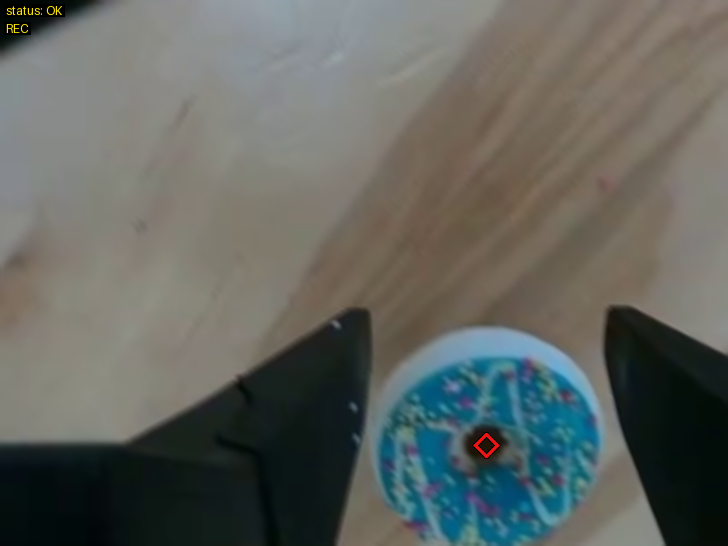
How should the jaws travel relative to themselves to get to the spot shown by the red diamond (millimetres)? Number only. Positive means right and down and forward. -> 0, 26, 2
